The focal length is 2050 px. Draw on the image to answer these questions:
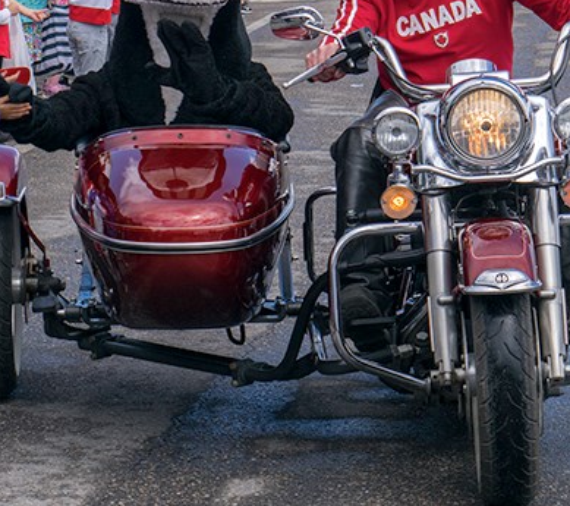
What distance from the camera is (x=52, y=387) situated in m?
6.90

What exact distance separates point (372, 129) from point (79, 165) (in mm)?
1150

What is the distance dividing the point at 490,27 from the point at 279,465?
1.53 m

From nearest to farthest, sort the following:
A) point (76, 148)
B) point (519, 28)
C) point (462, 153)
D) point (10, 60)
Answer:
point (462, 153) → point (76, 148) → point (10, 60) → point (519, 28)

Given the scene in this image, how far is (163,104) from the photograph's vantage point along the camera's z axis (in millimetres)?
6842

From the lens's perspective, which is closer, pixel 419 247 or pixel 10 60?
pixel 419 247

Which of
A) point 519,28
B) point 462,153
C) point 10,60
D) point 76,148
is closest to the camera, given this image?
point 462,153

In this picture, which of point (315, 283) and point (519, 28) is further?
point (519, 28)

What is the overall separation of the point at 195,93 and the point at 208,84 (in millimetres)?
55

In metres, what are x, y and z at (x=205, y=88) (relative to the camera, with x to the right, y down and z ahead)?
(-0.24, -0.51, 6.34)

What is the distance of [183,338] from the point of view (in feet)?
25.1

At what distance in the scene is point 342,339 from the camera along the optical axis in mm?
5778

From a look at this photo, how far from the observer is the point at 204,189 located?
19.8 ft

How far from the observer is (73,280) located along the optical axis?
844 cm

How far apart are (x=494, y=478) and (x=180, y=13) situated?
217cm

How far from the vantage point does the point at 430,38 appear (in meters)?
6.42

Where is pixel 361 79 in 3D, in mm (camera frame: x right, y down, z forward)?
(543, -1232, 14664)

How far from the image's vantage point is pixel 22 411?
6.61m

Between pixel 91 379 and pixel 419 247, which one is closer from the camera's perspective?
pixel 419 247

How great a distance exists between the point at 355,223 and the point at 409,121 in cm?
55

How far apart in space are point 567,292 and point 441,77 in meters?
0.86

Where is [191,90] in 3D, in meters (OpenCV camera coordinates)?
(-0.29, -0.51, 6.37)

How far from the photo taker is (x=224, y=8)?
6906 millimetres
